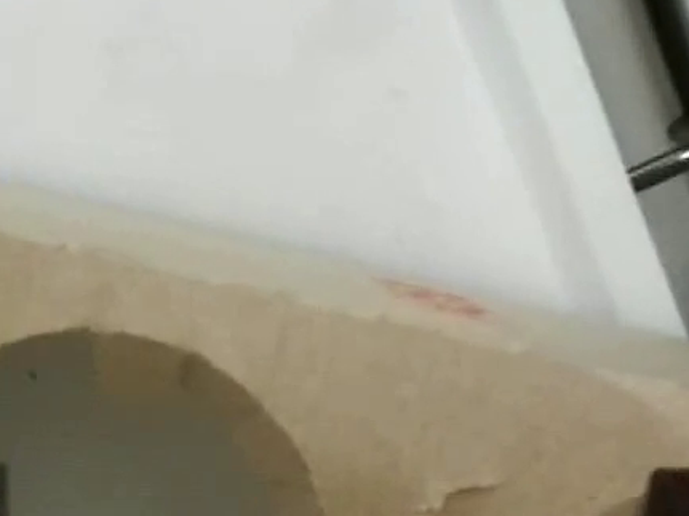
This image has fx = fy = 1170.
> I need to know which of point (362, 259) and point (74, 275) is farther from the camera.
point (362, 259)
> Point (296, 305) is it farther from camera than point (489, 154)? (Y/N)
N
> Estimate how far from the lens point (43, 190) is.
about 26.2 cm
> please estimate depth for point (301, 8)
about 26.9 cm
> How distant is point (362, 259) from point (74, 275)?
about 10.1 cm
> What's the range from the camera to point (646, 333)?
about 28.0 cm
